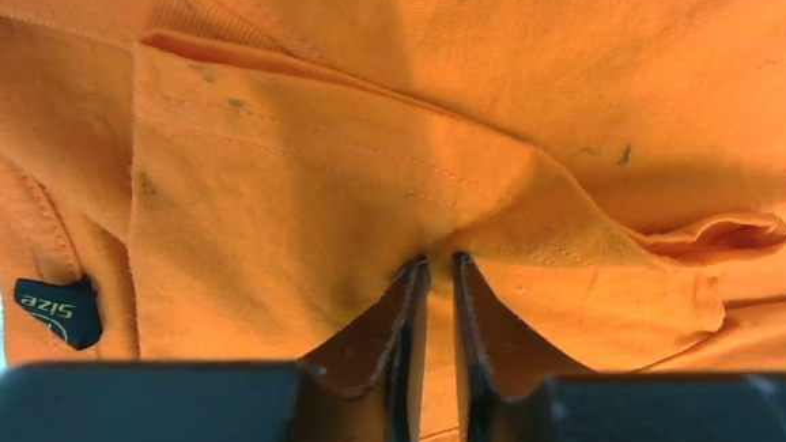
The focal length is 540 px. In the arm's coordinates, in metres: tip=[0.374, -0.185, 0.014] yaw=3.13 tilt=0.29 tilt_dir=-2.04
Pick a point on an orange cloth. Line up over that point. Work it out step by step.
Orange cloth: at (286, 85)
Going straight down, the gripper lands at: (436, 268)
Gap right in the picture: about -0.031 m
Gap up in the picture: about 0.059 m
Picture right, in the arm's axes = (cos(yaw), sin(yaw)) = (cos(3.13), sin(3.13)) = (-1.000, 0.012)
Picture up, in the arm's axes = (-sin(yaw), cos(yaw)) = (-0.012, -1.000)
Move = gap right * picture right + gap up * picture up = -0.031 * (-1.000, 0.012) + 0.059 * (-0.012, -1.000) = (0.030, -0.059) m
Goal = tip + move = (0.374, -0.185) + (0.030, -0.059) = (0.404, -0.244) m
Length of the move = sqrt(0.030^2 + (-0.059)^2) = 0.066 m
Lined up before the move (within 0.02 m)? 0.066 >= 0.02, so no
